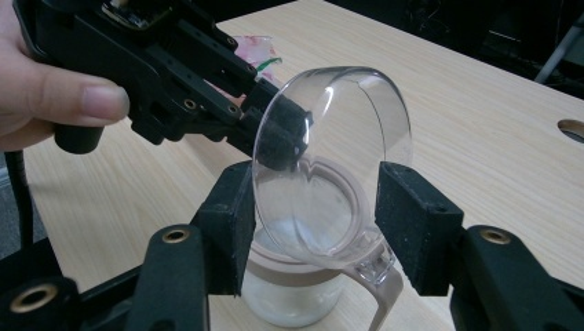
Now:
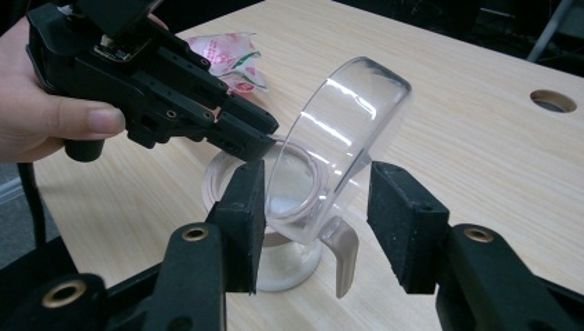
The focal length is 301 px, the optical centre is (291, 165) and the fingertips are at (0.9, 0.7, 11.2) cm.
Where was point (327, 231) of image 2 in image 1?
[372, 273]
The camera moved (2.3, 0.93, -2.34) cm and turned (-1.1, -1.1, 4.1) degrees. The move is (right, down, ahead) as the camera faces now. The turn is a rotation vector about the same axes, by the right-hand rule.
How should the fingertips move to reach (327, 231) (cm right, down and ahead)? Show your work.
In image 1: (372, 273)
Lens distortion: small
Without the rotation = (372, 273) rotated by (1.1, 1.1, -4.1) degrees = (385, 261)
Disparity in x = 385 - 327 = 58 px
Pixels from centre = 385 - 291 = 94 px
Depth = (focal length * move right - pixels from centre * move ahead) / disparity = (301 * 2.3 - 94 * (-2.34)) / 58 = (692.3 - (-219.96)) / 58 = 912.26 / 58 = 15.7 cm
Right of the camera = (x - centre x) * depth / focal length = (327 - 291) * 15.7 / 301 = 1.9 cm
Down from the camera = (y - centre y) * depth / focal length = (231 - 165) * 15.7 / 301 = 3.4 cm
From the fingertips = (right, down, depth) - fingertips = (1.9, 3.4, 15.7) - (0.9, 0.7, 11.2) = (1.0, 2.7, 4.5) cm
Is that point where the fingertips would close? no
